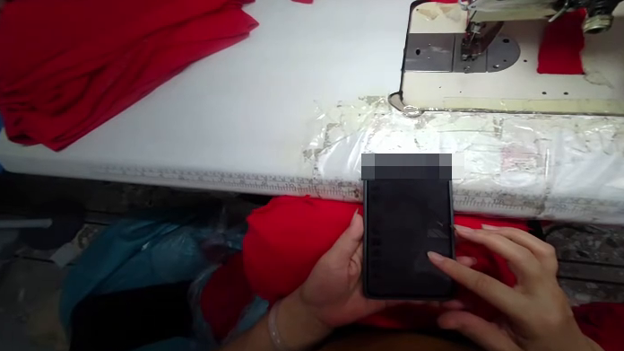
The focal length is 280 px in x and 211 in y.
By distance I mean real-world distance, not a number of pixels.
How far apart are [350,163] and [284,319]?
197 mm

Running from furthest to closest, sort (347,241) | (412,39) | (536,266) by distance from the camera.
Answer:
1. (412,39)
2. (347,241)
3. (536,266)

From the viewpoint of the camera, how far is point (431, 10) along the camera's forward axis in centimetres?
28.8

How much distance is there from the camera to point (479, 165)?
239 millimetres

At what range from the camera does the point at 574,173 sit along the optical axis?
0.700 feet

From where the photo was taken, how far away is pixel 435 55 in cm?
27.5

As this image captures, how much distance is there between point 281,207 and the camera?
0.954 ft

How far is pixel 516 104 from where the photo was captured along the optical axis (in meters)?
0.241

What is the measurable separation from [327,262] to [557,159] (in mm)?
236

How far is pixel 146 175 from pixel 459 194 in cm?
35.1

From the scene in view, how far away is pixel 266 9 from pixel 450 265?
1.411ft

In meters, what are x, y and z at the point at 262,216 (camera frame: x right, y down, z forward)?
(-0.047, 0.054, 0.292)

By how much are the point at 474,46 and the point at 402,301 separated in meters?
0.338

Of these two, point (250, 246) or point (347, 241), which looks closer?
point (347, 241)

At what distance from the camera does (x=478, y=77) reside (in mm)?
258

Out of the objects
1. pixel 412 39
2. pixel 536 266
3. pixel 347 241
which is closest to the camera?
pixel 536 266

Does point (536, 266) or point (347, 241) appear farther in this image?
point (347, 241)

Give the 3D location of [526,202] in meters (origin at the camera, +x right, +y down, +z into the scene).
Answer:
(0.195, 0.034, 0.230)

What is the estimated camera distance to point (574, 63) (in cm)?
23.0

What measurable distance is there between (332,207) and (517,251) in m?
0.161

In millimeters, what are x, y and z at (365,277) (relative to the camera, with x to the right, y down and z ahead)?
(48, 118, 243)

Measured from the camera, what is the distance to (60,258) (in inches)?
52.16
